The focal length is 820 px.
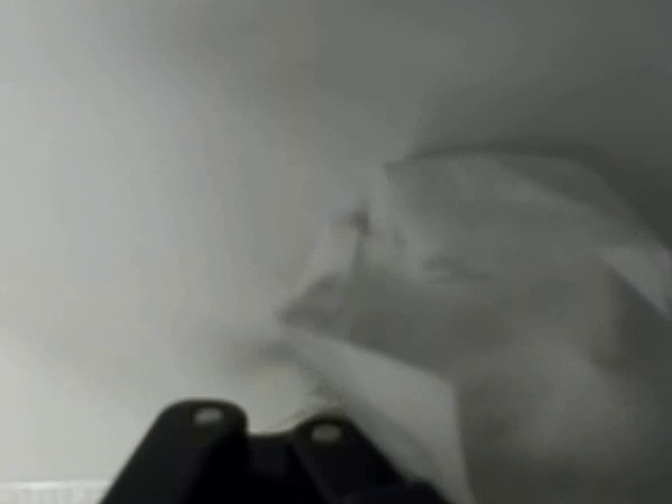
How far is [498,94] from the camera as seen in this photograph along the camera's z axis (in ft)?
0.467

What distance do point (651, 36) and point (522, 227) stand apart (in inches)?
1.49

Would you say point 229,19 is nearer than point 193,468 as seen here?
No

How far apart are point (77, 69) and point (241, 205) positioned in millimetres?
35

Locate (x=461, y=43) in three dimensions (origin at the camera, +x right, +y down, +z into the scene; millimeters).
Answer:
(21, -34, 138)

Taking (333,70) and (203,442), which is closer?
(203,442)

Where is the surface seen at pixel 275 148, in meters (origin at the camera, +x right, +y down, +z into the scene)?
(-0.011, -0.018, 0.144)

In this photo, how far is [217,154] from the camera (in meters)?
0.144

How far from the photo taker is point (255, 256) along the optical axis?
15.3cm

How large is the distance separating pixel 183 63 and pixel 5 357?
68mm

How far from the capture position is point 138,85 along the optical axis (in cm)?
13.8

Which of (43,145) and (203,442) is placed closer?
(203,442)

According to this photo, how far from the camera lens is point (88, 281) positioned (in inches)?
6.02

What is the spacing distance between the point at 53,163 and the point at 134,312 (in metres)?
0.032

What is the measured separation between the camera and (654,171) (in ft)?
0.491

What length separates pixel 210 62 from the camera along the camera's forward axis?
0.137 metres

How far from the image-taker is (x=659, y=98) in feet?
0.471
